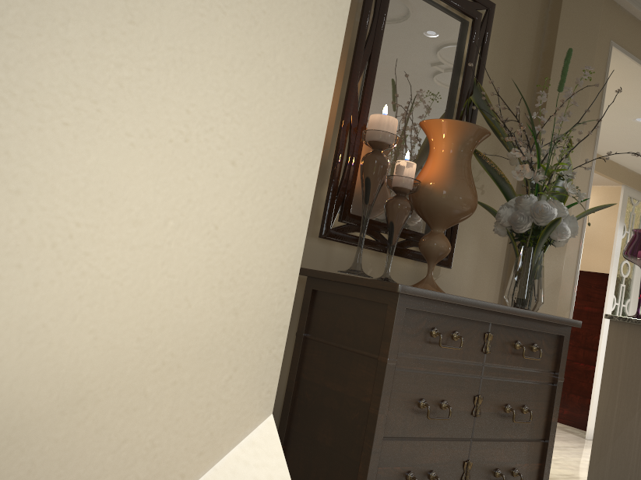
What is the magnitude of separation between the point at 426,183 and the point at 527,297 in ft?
1.59

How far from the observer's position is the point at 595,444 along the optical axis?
2.96m

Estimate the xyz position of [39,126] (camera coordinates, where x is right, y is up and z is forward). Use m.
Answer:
(-0.16, 0.06, 0.39)

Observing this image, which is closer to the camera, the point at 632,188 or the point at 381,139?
the point at 381,139

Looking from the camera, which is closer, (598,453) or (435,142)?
(435,142)

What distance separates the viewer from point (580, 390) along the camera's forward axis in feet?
18.6

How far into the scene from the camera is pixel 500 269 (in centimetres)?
267

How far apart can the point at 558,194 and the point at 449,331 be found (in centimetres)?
72

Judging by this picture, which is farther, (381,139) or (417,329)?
(381,139)

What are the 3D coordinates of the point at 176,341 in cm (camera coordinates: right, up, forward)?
(-9, -7, 45)

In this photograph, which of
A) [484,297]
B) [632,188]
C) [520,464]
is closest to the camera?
[520,464]

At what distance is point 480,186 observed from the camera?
2.57 m

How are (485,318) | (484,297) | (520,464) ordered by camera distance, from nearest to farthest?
(485,318), (520,464), (484,297)

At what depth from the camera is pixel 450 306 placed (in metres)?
1.83

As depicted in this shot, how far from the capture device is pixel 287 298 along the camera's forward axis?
1.66ft

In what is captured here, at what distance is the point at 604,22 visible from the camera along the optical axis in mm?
3017

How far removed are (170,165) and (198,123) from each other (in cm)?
3

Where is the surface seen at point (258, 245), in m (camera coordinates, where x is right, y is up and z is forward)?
(-0.04, 0.00, 0.49)

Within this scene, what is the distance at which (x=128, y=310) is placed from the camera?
432 millimetres

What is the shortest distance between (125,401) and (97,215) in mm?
117

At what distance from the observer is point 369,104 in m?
2.17

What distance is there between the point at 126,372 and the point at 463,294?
222 cm

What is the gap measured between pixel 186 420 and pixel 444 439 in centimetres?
153
